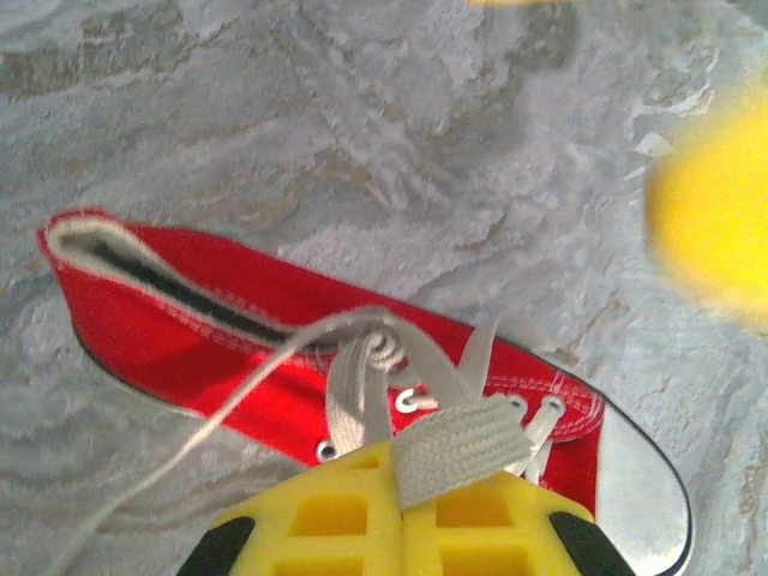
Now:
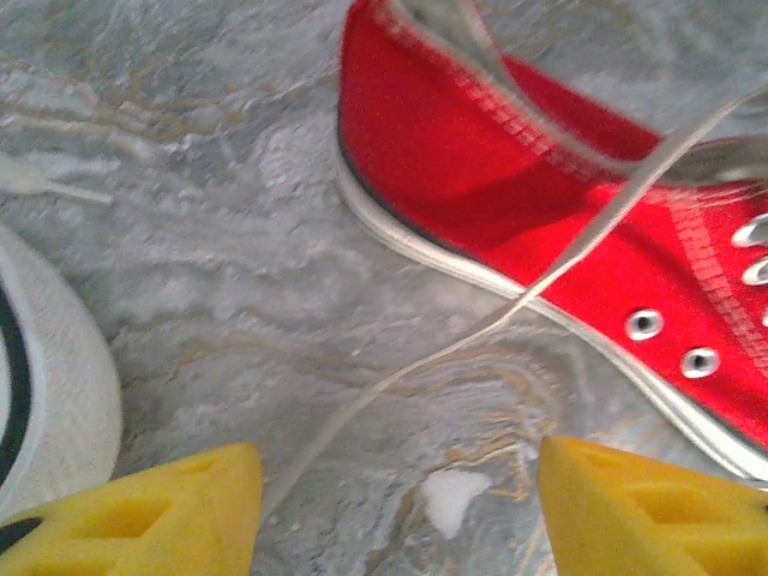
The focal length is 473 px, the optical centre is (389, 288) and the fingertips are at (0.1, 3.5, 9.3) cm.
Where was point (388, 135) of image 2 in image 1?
[96, 325]
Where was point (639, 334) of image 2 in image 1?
[325, 459]
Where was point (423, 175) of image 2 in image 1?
[129, 353]
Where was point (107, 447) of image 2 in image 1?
out of view
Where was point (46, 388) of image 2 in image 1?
out of view
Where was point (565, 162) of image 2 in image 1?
[227, 341]
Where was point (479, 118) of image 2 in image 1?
[155, 314]
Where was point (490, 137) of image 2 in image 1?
[167, 326]
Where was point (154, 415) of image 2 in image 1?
out of view
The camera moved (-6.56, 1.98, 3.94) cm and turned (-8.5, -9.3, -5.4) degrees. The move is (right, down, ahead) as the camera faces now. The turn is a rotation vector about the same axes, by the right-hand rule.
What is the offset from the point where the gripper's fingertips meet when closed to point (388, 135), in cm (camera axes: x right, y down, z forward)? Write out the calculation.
Same point in image 1: (96, 325)
Lens distortion: small
Corrected for the turn = (96, 325) rotated by (8.5, 9.3, 5.4) degrees = (194, 232)
Shift in x = 194 - 388 = -194 px
Pixels from centre = 194 - 389 = -195 px
Depth = (focal length × move right - pixels from centre × move ahead) / shift = (473 × (-6.56) - (-195) × 3.94) / (-194) = (-3102.88 - (-768.3)) / (-194) = -2334.58 / (-194) = 12.0 cm
Right of the camera = (x - centre x) × depth / focal length = (388 - 389) × 12.0 / 473 = 0.0 cm
Down from the camera = (y - centre y) × depth / focal length = (135 - 288) × 12.0 / 473 = -3.9 cm
From the fingertips = (right, down, depth) - fingertips = (0.0, -3.9, 12.0) - (0.1, 3.5, 9.3) = (-0.1, -7.4, 2.7) cm
Between the fingers? no
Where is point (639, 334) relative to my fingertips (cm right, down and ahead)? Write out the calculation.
Same point in image 1: (325, 459)
Lens distortion: small
Corrected for the turn = (325, 459) rotated by (8.5, 9.3, 5.4) degrees = (391, 379)
Shift in x = 391 - 639 = -248 px
Pixels from centre = 391 - 389 = 2 px
Depth = (focal length × move right - pixels from centre × move ahead) / shift = (473 × (-6.56) - 2 × 3.94) / (-248) = (-3102.88 - 7.88) / (-248) = -3110.76 / (-248) = 12.5 cm
Right of the camera = (x - centre x) × depth / focal length = (639 - 389) × 12.5 / 473 = 6.6 cm
Down from the camera = (y - centre y) × depth / focal length = (334 - 288) × 12.5 / 473 = 1.2 cm
From the fingertips = (right, down, depth) - fingertips = (6.6, 1.2, 12.5) - (0.1, 3.5, 9.3) = (6.5, -2.3, 3.2) cm
Between the fingers? no
